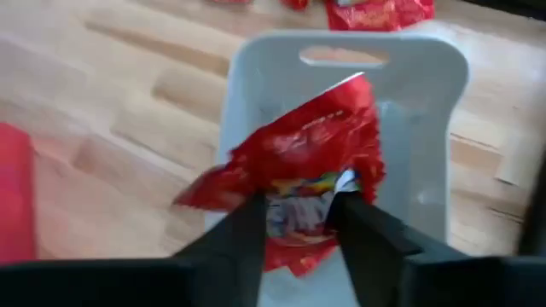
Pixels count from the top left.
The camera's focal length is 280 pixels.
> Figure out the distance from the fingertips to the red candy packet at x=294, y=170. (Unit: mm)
24mm in a straight line.
